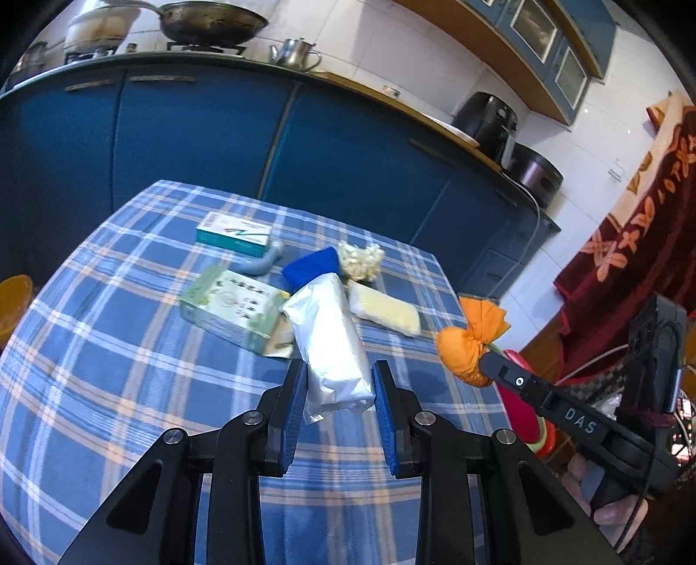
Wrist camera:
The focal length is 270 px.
What is the distance between the point at <359, 174> and the point at <234, 442>, measured point to point in cm?

My estimate is 64.0 centimeters.

What is the distance between the point at <346, 159> and the point at <424, 221>, measured point to point in cm?

My estimate is 32.3 centimeters.

What is the distance between the point at <202, 201> and the point at <467, 114>, measured point to point in cm?

My estimate is 100.0 centimeters.

What's the distance to the point at <346, 159> from the camera position in cm?

The depth is 56.5 centimeters.

From this vantage point, how far off is the point at <234, 442> in cm?

6.2 centimeters or so.

Would you say the point at <202, 201> lies more than 50 centimeters from where the camera is? True or false?

false

Is the point at <424, 221> at less than 100 centimeters from the camera? True or false?

true

